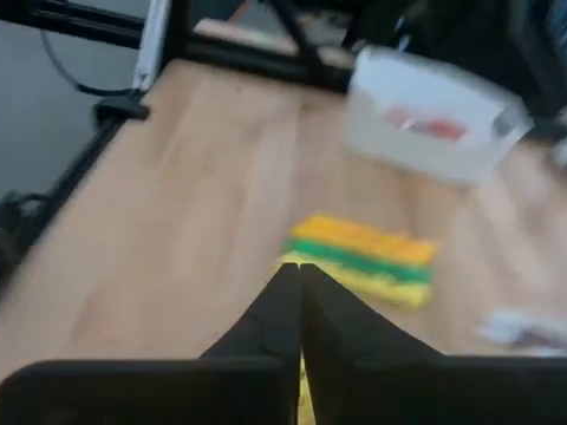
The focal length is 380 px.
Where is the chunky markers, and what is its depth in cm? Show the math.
Position in the image: (363, 256)
Opposite edges: (287, 241), (430, 279)
Size in pixels = √((430 - 287)² + (279 - 241)²) = 148 px
Actual size ≈ 12.4 cm
Distance from the camera = focal length · actual size / size in pixels = 380 · 12.4 / 148 = 31.8 cm
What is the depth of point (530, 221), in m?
0.431
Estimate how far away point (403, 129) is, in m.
0.417
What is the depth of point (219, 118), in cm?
46.6
